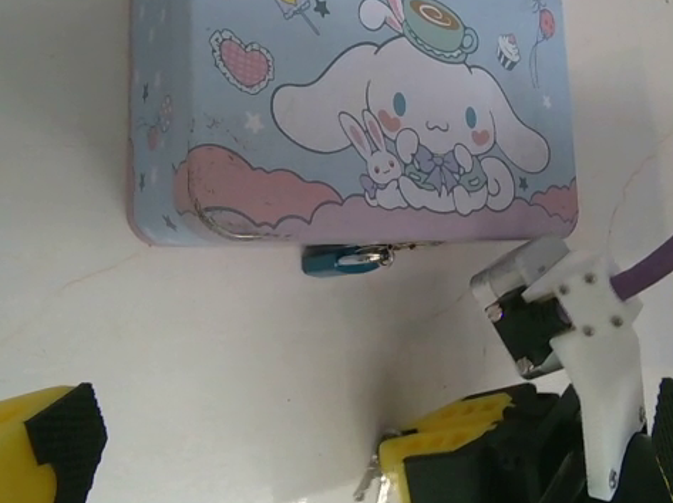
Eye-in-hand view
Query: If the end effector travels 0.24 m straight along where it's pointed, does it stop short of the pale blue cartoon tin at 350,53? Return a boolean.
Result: False
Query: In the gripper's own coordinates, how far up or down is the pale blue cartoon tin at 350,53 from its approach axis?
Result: Up by 0.038 m
